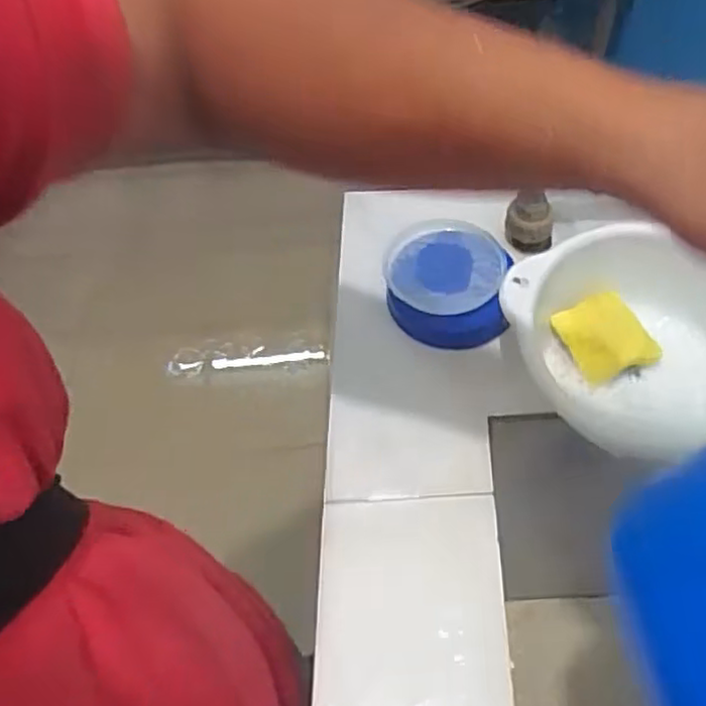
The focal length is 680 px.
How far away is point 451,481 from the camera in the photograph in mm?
532

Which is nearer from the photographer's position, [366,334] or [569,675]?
[366,334]

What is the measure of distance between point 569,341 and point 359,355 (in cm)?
18.0

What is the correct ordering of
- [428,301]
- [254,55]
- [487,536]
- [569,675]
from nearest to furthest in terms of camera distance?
[254,55] → [487,536] → [428,301] → [569,675]

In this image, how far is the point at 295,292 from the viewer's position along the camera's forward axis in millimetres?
1816

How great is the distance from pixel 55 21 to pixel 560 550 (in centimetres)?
55.3

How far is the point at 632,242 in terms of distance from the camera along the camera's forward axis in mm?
542

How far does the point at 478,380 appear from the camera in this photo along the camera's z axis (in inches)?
22.42

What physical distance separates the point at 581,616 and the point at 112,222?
1488 millimetres

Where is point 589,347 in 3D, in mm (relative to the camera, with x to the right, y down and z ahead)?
(197, -5, 543)

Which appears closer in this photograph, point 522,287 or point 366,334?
point 522,287

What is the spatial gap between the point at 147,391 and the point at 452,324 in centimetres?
122.6

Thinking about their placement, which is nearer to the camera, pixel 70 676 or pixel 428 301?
pixel 70 676

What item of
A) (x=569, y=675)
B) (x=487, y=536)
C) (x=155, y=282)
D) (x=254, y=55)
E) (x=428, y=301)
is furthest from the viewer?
(x=155, y=282)

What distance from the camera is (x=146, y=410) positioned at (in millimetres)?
1645

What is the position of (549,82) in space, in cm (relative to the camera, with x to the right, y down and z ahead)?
(7.2, -10.0, 23.5)

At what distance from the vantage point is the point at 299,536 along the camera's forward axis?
1.473 metres

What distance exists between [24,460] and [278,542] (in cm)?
124.1

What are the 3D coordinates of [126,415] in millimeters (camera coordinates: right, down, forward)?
(-493, 130, 1634)

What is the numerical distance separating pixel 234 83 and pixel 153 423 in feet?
4.631

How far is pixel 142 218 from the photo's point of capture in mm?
1830

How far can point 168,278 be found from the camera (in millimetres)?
1827

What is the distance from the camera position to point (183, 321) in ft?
5.962
